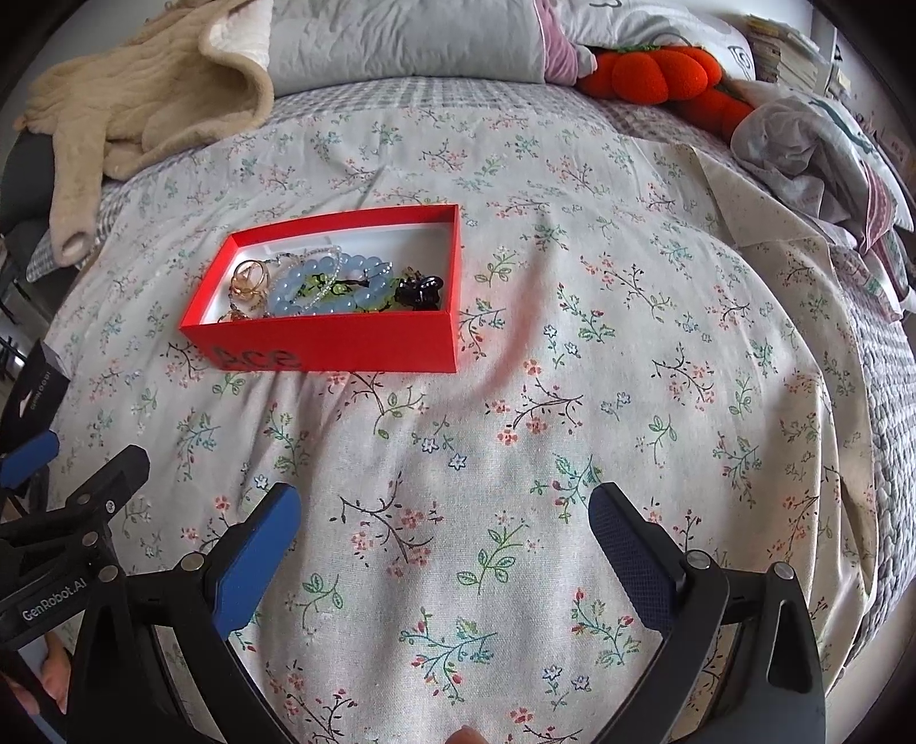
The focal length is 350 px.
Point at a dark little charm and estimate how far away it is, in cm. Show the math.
Position in the image: (418, 293)
Endpoints: (395, 290), (439, 294)
Apparent size = √((439 - 395)² + (294 - 290)²) = 44 px
Physical size ≈ 2.3 cm
Distance = focal length × physical size / apparent size = 350 × 2.3 / 44 = 18.3 cm
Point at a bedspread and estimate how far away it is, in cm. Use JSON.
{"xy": [443, 590], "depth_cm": 14.7}
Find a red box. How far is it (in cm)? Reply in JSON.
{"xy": [393, 339], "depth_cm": 18.2}
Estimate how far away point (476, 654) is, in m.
0.133
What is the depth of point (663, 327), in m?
0.225
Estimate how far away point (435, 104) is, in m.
0.377
